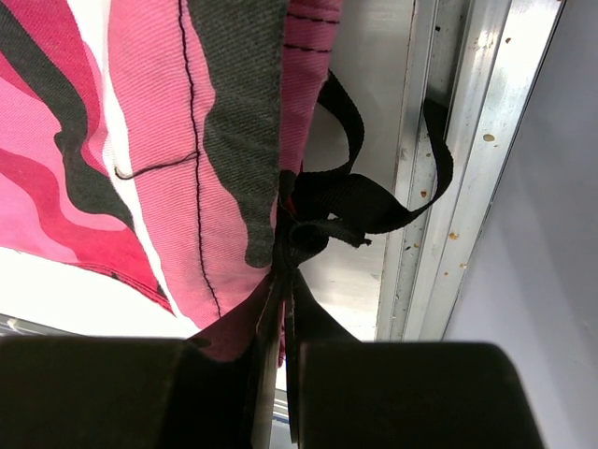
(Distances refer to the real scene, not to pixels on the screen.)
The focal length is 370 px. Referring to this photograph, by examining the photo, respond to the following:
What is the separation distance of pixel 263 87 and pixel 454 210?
0.100 m

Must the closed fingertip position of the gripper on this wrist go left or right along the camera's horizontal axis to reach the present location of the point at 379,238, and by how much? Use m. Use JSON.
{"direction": "right", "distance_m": 0.040}

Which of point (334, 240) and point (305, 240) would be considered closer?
point (305, 240)

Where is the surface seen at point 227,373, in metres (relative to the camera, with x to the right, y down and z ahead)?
(-0.009, 0.019, 0.048)

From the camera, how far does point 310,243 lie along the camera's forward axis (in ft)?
0.444

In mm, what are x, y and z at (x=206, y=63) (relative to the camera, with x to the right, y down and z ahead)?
(-21, -39, 84)

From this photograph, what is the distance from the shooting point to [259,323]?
0.275 feet

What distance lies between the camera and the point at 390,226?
0.129m

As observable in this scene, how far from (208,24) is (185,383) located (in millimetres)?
75

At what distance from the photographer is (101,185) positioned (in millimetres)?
168

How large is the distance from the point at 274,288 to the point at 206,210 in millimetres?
31

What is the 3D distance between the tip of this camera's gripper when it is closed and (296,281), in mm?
31

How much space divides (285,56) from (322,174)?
0.148 feet

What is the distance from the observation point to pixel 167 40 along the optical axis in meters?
0.081

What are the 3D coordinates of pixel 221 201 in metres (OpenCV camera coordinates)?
(-0.023, -0.008, 0.109)

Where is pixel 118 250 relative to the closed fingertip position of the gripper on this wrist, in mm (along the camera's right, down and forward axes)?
(-96, -5, 57)

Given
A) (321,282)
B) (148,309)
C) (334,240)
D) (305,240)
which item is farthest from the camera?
(148,309)

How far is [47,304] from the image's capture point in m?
0.359

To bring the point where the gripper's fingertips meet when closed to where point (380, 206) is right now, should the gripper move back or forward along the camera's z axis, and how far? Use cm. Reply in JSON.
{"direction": "back", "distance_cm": 2.1}

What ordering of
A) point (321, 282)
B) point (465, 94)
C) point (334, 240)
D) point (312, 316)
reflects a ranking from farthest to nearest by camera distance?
point (321, 282) → point (334, 240) → point (465, 94) → point (312, 316)

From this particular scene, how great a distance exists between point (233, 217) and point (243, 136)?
0.028m

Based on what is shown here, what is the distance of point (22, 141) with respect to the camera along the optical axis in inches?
6.25

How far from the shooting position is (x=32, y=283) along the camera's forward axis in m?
0.324

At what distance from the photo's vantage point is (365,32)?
0.311 ft

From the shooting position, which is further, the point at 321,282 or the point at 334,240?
the point at 321,282
